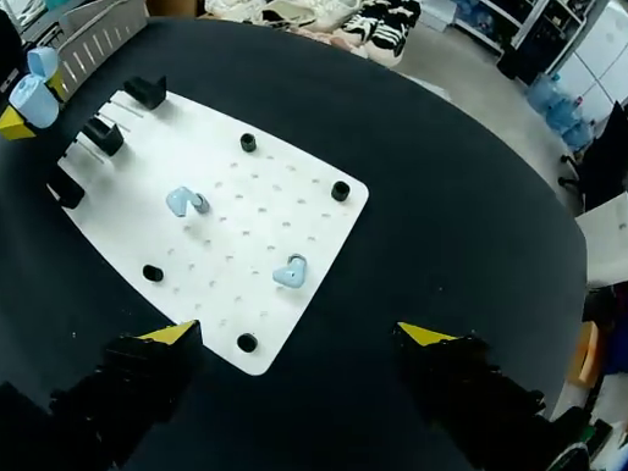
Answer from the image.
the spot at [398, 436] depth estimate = 5.8 in
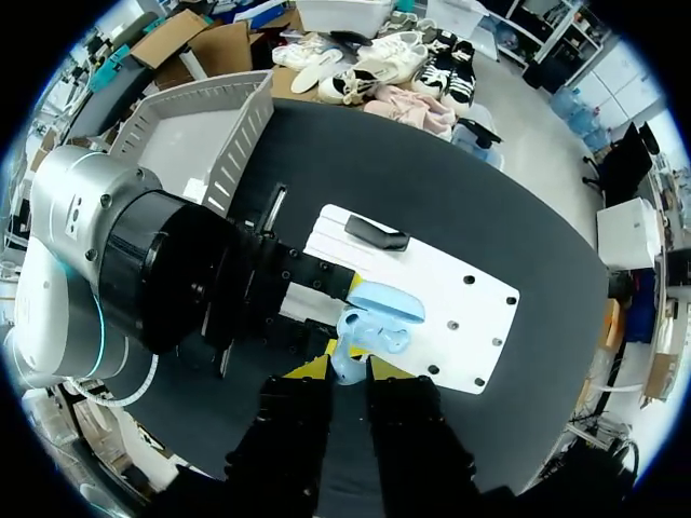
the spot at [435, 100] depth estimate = 18.8 in
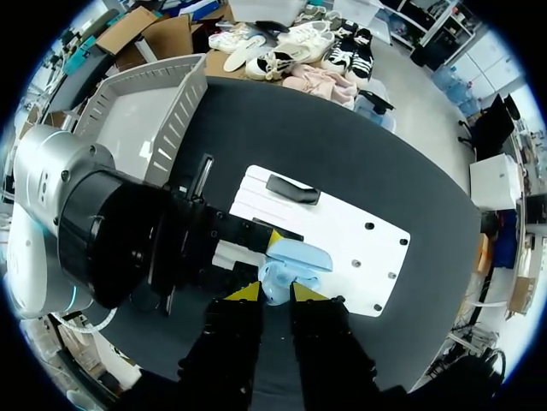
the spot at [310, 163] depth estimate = 10.4 in
